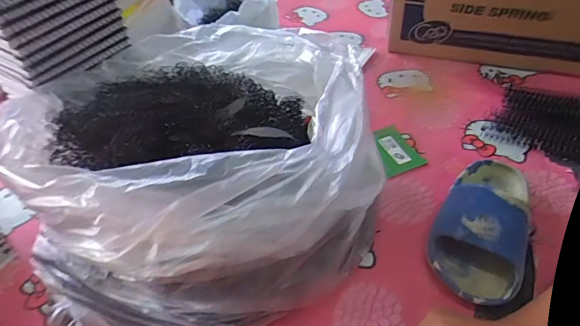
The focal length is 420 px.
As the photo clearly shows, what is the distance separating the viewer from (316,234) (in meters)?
0.33

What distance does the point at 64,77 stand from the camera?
17.39 inches

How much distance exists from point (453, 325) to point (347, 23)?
0.62 meters

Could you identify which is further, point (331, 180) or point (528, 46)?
point (528, 46)

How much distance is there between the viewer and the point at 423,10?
0.63 m

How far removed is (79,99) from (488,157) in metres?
0.48

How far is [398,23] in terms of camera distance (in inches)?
25.95

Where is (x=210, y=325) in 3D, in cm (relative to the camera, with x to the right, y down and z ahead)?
(-6.7, 13.6, 34.8)

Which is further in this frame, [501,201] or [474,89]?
[474,89]

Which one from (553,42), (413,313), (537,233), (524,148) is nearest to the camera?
(413,313)

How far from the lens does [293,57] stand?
46.6 cm

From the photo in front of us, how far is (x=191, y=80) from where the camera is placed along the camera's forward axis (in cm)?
40.9

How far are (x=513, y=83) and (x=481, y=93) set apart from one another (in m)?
0.06

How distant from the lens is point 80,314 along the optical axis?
35.4cm

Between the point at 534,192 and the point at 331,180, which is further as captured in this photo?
the point at 534,192

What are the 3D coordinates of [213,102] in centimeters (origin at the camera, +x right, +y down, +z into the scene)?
(-6.9, -5.5, 37.5)

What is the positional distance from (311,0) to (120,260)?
0.73 meters

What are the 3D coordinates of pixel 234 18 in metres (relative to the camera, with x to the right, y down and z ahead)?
(-0.081, -0.210, 0.606)

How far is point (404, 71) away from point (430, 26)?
2.95 inches

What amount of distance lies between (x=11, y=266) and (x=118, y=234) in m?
0.24

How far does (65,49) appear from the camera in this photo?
0.44 m

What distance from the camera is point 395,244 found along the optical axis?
1.417 ft

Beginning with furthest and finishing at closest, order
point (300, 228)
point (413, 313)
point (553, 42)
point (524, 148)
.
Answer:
point (553, 42) → point (524, 148) → point (413, 313) → point (300, 228)
